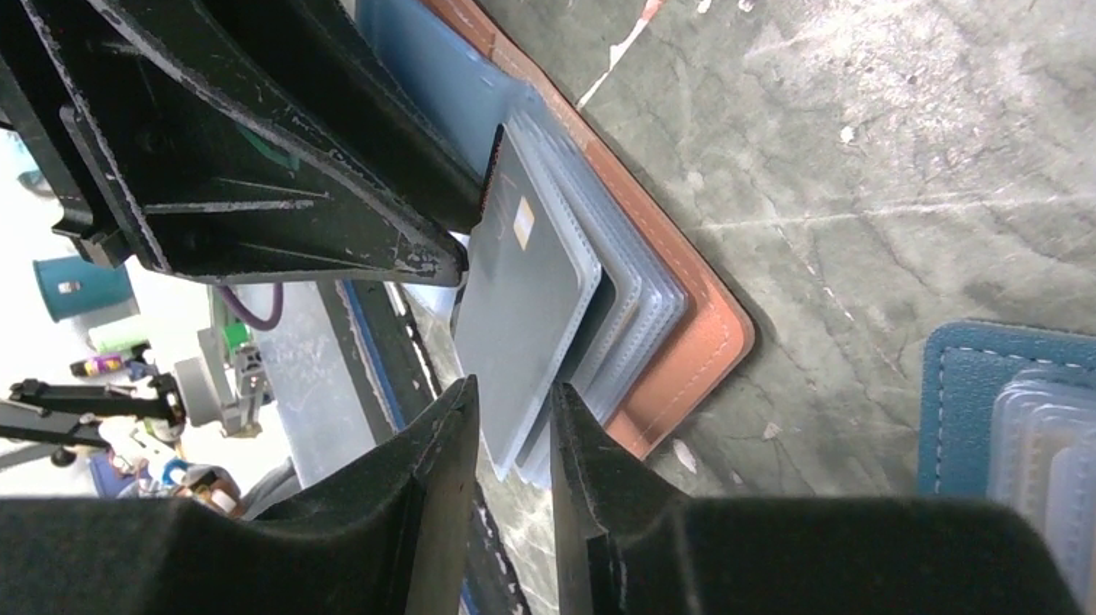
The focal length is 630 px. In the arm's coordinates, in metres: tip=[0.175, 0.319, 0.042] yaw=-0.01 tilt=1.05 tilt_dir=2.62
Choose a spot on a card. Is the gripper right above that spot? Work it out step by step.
Card: pixel (526, 311)
Spot straight below the gripper: (610, 360)
Error right in the image ≈ -0.014 m
Error up in the image ≈ 0.012 m
Image right, in the arm's axes = (cos(yaw), sin(yaw)) = (cos(-0.01), sin(-0.01)) = (1.000, -0.010)
Image up, in the arm's axes = (-sin(yaw), cos(yaw)) = (0.010, 1.000)
Move = error right * image right + error up * image up = -0.014 * (1.000, -0.010) + 0.012 * (0.010, 1.000) = (-0.014, 0.012) m
Goal = tip + move = (0.175, 0.319) + (-0.014, 0.012) = (0.161, 0.331) m
Distance to move = sqrt((-0.014)^2 + 0.012^2) = 0.018 m
Lined up (within 0.02 m)? 0.018 < 0.02, so yes
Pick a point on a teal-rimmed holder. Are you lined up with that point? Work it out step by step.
Teal-rimmed holder: pixel (983, 390)
Spot straight below the gripper: (610, 360)
Error right in the image ≈ 0.082 m
Error up in the image ≈ 0.033 m (measured parallel to the ground, though from here the point appears below the landing spot)
Image right, in the arm's axes = (cos(yaw), sin(yaw)) = (cos(-0.01), sin(-0.01)) = (1.000, -0.010)
Image up, in the arm's axes = (-sin(yaw), cos(yaw)) = (0.010, 1.000)
Move = error right * image right + error up * image up = 0.082 * (1.000, -0.010) + 0.033 * (0.010, 1.000) = (0.082, 0.032) m
Goal = tip + move = (0.175, 0.319) + (0.082, 0.032) = (0.257, 0.351) m
Distance to move = sqrt(0.082^2 + 0.032^2) = 0.088 m
Lined up (within 0.02 m)? 0.088 >= 0.02, so no
